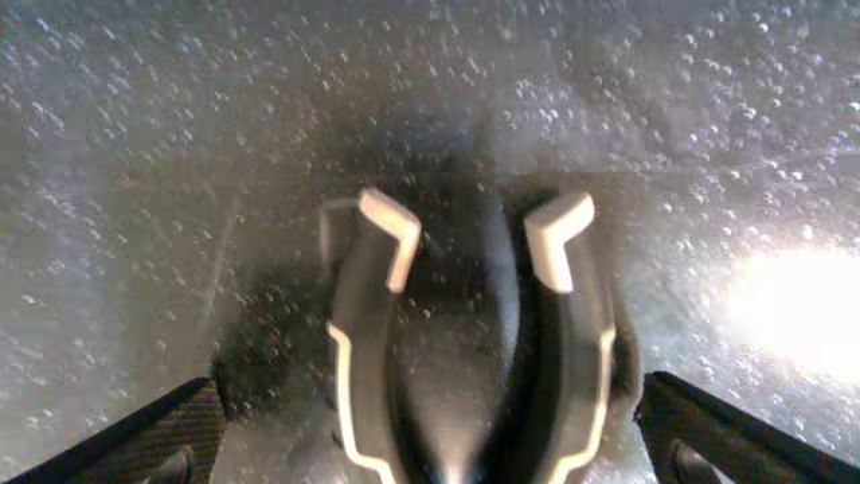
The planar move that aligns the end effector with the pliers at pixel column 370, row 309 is 1 cm left and 3 cm up.
